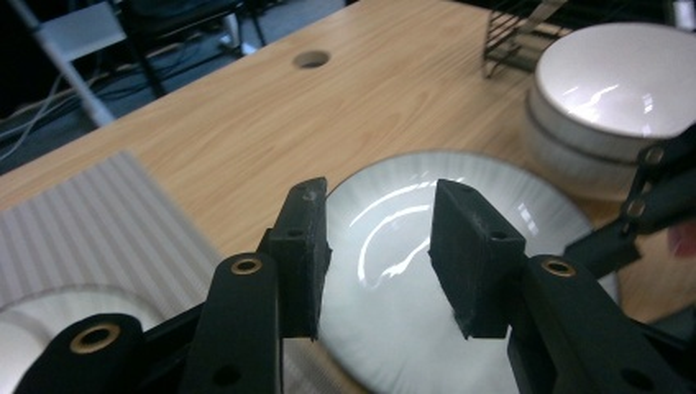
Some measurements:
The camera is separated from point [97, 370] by 4.9 centimetres.
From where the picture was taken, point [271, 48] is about 49.9 centimetres away.
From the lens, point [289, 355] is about 21.9 centimetres away.
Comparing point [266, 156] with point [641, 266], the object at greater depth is point [266, 156].
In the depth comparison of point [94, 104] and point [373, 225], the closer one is point [373, 225].
